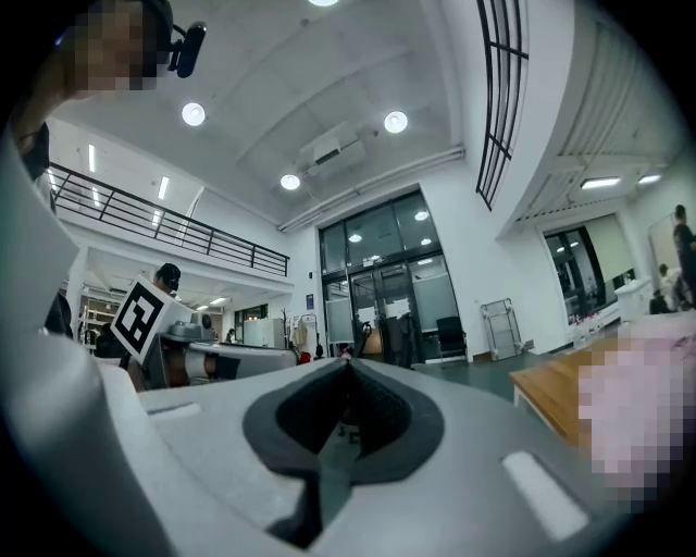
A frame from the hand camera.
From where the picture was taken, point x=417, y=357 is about 3.41 m away.
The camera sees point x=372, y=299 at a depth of 4.18 m.
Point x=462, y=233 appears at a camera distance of 3.19 m.
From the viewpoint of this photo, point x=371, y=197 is 4.34 m away.
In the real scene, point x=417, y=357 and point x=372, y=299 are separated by 1.77 m, point to point.
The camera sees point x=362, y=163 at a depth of 4.24 m.
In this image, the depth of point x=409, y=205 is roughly 4.19 m.
